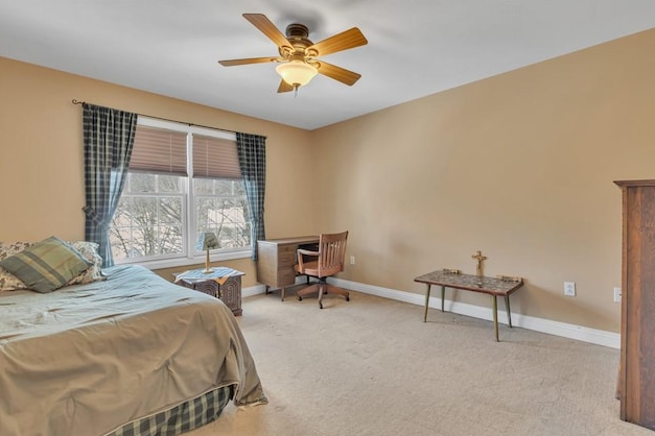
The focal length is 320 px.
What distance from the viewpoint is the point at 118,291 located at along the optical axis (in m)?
2.10

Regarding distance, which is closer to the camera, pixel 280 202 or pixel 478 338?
pixel 478 338

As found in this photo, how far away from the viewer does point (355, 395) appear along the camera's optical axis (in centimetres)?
199

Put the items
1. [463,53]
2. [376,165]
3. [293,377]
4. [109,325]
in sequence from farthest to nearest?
[376,165], [463,53], [293,377], [109,325]

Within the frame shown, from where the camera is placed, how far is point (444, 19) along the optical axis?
2228mm

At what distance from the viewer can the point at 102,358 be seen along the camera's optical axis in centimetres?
141

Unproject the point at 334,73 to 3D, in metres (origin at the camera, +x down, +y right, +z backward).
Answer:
(-1.11, 0.06, -2.46)

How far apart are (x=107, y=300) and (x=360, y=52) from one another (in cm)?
256

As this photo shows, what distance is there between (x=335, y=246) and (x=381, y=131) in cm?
161

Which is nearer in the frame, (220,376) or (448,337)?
(220,376)

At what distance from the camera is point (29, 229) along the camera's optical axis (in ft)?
9.13

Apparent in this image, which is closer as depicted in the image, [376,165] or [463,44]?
[463,44]

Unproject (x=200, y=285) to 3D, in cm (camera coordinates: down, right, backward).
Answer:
(68, -129, -326)

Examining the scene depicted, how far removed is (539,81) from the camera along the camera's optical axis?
9.52ft

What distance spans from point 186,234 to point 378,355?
2.60 metres

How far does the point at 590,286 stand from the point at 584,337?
0.44 meters

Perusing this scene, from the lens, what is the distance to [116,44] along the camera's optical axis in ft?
8.19

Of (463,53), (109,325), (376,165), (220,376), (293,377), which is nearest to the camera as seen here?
(109,325)

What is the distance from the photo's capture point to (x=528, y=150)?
2.99 metres

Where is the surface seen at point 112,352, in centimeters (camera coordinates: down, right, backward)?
(60, -97, -144)

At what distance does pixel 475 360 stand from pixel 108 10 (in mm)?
3530

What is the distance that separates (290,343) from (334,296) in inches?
59.4

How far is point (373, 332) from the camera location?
9.83 feet
